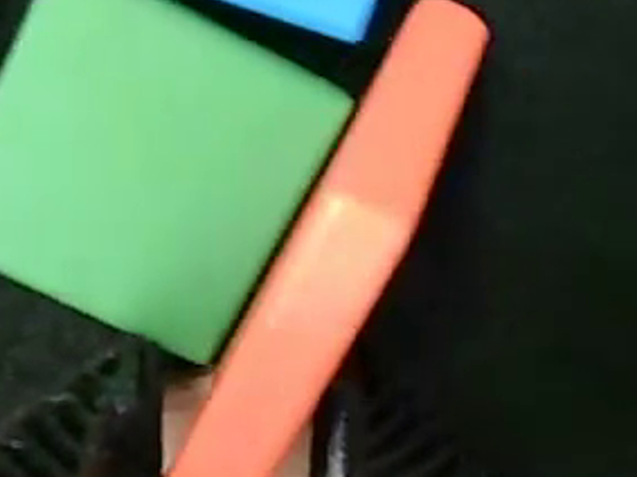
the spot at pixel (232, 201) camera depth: 117 millimeters
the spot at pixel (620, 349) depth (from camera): 132 millimeters
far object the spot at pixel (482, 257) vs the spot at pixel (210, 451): the spot at pixel (482, 257)
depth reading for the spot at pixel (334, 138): 116 millimeters
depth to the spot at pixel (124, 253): 118 millimeters
